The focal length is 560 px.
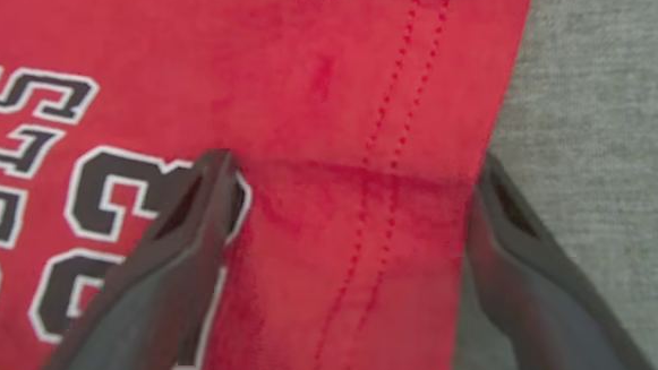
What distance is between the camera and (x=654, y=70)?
3.65 inches

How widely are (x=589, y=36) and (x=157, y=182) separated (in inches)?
3.12

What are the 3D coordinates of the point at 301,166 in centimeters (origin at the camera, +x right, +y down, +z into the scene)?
(-0.5, -0.3, 9.8)

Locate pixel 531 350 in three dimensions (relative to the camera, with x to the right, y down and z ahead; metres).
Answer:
(0.027, 0.022, 0.077)

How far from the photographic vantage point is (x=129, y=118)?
0.330 ft

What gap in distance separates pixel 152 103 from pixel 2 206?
31 millimetres

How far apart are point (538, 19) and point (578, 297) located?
4.8cm

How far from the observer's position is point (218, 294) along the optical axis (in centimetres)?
9.6

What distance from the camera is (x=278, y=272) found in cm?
9.6

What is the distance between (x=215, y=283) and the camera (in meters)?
0.096

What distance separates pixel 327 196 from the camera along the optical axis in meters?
0.096

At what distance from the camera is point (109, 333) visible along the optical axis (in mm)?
72

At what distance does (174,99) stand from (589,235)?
7.5cm

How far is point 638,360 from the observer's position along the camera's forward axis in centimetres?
6.9

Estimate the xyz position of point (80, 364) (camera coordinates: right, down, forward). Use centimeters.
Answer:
(-2.9, 2.1, 6.8)

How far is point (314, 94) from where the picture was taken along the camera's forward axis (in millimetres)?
99

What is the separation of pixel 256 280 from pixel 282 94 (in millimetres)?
32
